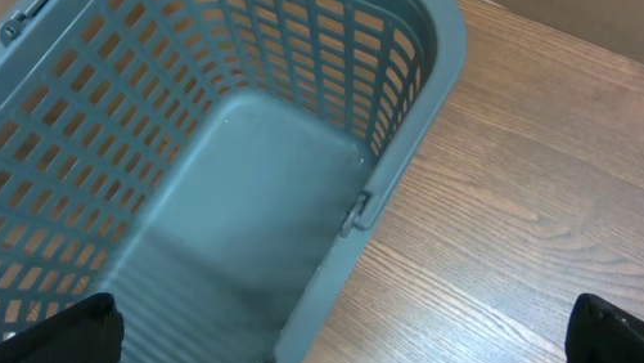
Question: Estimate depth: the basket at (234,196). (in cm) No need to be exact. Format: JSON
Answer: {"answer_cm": 47}

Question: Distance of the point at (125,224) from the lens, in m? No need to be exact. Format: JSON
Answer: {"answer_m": 0.45}

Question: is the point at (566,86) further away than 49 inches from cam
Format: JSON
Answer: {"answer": false}

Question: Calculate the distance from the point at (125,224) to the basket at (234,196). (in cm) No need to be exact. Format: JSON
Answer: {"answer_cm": 12}

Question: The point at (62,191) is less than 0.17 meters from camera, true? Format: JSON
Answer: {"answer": false}

